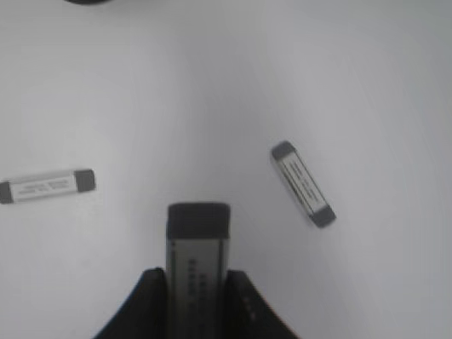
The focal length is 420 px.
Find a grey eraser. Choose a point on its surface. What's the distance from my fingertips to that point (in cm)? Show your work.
Where the fingertips would meet: at (194, 313), depth ≈ 12.0 cm
Grey eraser: at (199, 290), depth ≈ 11.2 cm
Ahead = object depth - fingertip depth = 11.2 - 12.0 = -0.8 cm
Right of the fingertips ≈ 0.1 cm
Down from the fingertips ≈ -0.8 cm
Total distance = √(ahead² + right² + down²) = √((-0.8)² + 0.1² + (-0.8)²) = 1.1 cm
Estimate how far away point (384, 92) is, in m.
0.310
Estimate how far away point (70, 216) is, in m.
0.304
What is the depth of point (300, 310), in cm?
32.0
